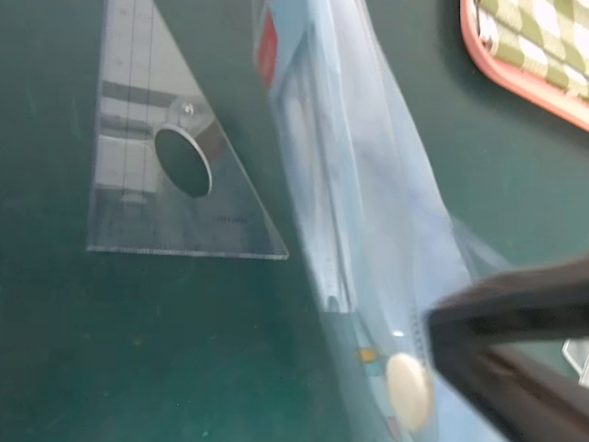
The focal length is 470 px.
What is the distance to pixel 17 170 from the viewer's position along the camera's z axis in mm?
176

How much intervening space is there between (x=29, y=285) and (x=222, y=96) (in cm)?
9.1

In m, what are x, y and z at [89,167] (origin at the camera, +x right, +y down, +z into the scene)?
(-0.065, -0.016, 0.184)

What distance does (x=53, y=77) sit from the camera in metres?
0.187

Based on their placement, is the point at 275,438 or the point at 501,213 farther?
the point at 501,213

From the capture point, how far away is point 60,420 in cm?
16.2

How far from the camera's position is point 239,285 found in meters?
0.191

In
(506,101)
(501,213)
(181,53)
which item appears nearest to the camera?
(181,53)

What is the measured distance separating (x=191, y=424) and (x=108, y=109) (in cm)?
10.6

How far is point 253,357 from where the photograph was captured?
0.186 metres

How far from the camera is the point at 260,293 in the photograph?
193 millimetres

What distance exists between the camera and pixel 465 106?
0.264 meters

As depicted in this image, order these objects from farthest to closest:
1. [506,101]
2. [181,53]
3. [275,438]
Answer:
[506,101], [181,53], [275,438]

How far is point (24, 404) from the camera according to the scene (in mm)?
160

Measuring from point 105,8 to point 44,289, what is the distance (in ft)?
0.319

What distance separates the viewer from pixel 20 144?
178 mm

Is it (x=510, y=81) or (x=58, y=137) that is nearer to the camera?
(x=58, y=137)

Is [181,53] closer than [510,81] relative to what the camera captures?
Yes

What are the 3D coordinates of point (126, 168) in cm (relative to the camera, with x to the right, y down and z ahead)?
(-5.5, -1.7, 18.8)

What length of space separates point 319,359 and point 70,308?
85mm

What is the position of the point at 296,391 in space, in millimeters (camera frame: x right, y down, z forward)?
(2, 62, 188)

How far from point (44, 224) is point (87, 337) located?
36 millimetres

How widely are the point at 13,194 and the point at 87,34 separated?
0.195 feet
